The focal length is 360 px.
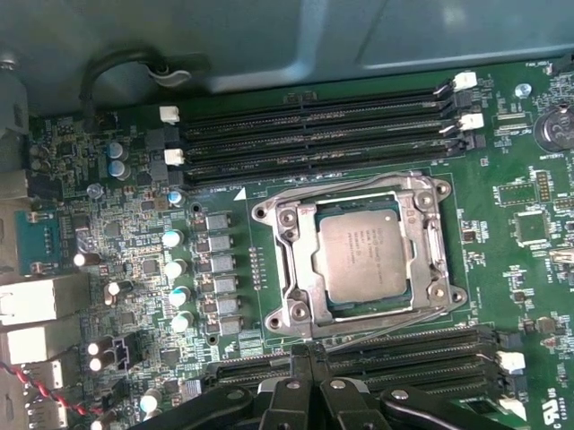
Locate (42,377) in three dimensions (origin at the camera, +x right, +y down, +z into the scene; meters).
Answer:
(-0.112, 0.072, 0.160)

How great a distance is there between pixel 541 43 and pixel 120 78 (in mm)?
206

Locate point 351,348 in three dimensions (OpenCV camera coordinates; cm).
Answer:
(3.2, 6.4, 17.6)

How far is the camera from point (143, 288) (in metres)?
0.18

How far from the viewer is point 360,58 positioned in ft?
0.55

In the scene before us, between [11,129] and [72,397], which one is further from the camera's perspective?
[72,397]

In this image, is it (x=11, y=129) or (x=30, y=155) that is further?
(x=30, y=155)

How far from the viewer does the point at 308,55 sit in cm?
16.2

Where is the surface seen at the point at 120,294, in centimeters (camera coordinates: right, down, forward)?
(-8.2, 3.7, 17.4)

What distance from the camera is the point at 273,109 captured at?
0.18m

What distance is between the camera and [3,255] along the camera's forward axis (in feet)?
0.51

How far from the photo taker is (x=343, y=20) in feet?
0.45

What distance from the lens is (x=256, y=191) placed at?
181 millimetres

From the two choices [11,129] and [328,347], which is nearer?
[11,129]

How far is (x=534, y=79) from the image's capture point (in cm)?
18.9

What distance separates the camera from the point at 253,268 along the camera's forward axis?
0.588ft

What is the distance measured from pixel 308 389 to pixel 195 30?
135 mm

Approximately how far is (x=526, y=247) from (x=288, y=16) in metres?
0.16

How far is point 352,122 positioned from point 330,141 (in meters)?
0.01

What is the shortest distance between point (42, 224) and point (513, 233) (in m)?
0.24

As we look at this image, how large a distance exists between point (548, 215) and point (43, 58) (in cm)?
24.4
